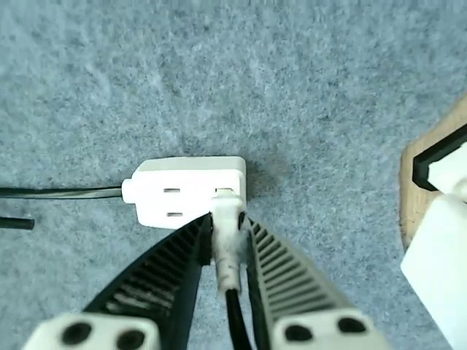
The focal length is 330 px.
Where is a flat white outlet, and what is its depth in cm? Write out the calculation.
Position in the image: (182, 191)
Endpoints: (122, 194), (246, 191)
Size in pixels = √((246 - 122)² + (194 - 191)²) = 124 px
True size ≈ 5.6 cm
Depth = focal length × true size / size in pixels = 330 × 5.6 / 124 = 14.9 cm
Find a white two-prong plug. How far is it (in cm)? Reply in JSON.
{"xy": [228, 240], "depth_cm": 12.2}
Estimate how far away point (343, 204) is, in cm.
16.2
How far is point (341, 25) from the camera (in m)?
0.129
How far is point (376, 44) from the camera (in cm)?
13.1
